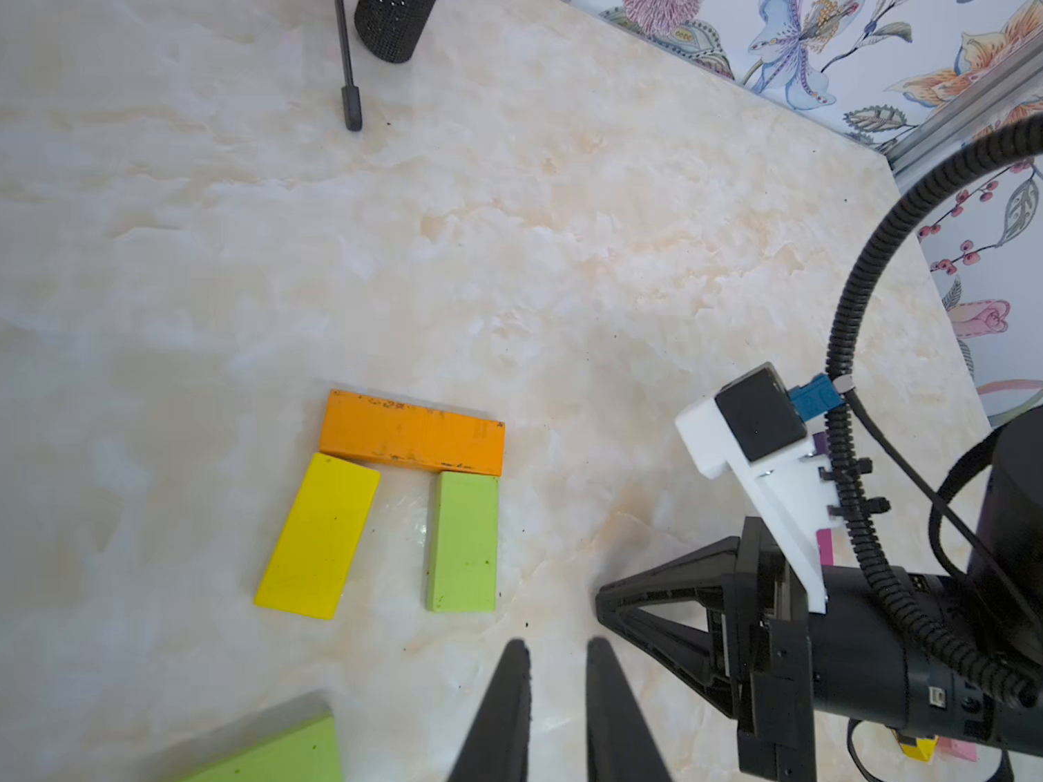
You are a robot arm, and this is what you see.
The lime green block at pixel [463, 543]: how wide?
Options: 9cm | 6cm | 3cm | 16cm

3cm

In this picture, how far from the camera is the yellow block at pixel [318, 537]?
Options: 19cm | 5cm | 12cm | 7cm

19cm

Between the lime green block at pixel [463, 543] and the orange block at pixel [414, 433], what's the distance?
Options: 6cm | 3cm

6cm

